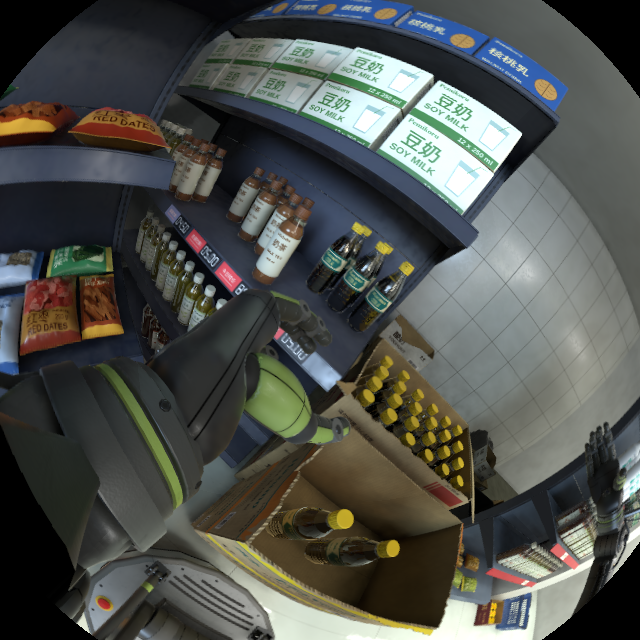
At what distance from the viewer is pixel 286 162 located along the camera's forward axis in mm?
764

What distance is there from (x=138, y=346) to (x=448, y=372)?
91.84 inches

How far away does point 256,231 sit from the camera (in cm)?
62.5

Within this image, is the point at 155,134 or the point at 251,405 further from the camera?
the point at 155,134

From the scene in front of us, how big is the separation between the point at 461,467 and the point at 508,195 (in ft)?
6.905

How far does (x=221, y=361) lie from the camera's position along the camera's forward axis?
0.262 feet

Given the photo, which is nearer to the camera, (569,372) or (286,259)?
(286,259)

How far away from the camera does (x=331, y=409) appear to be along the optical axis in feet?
1.447

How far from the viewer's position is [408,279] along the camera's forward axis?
27.98 inches

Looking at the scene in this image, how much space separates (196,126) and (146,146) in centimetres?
115.8

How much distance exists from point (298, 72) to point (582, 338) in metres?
2.905

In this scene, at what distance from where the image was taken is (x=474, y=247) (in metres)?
1.624

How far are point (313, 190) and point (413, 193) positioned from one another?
532 mm

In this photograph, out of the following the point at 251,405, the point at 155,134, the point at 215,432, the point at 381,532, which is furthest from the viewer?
the point at 381,532

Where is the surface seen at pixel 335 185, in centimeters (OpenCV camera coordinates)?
(5.4, -46.5, 72.0)

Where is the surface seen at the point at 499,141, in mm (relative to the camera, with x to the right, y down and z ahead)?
(348, -346, 263)

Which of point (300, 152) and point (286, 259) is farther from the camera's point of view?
point (300, 152)

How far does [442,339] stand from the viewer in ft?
6.415

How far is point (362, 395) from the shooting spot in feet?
1.465

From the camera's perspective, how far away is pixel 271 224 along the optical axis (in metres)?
0.574

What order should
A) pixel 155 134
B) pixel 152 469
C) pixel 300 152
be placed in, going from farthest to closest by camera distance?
1. pixel 300 152
2. pixel 155 134
3. pixel 152 469

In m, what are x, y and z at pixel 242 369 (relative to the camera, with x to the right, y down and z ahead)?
(-0.030, 0.019, 0.087)

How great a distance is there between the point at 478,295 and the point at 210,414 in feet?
7.166
